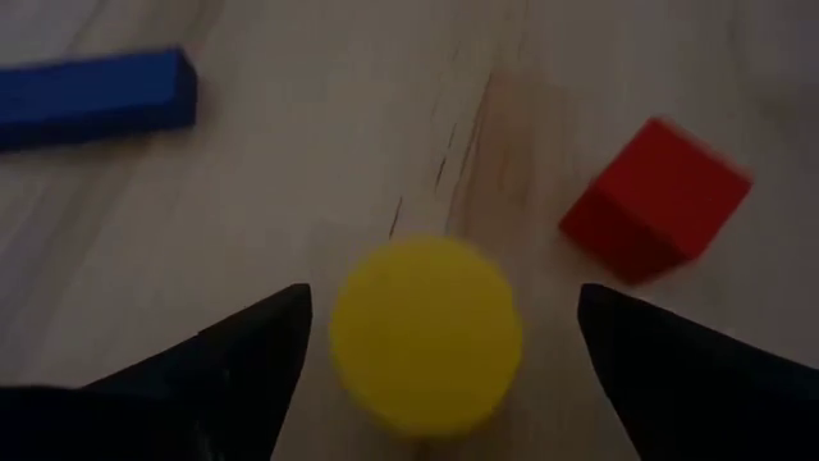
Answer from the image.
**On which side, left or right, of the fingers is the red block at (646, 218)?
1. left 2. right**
2.

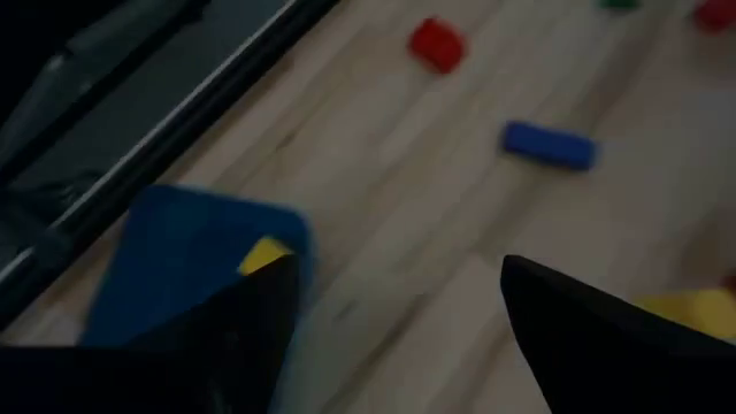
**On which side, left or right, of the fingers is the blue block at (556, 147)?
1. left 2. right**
2.

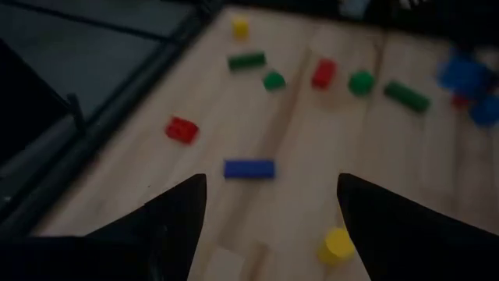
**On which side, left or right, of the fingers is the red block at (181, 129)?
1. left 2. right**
1.

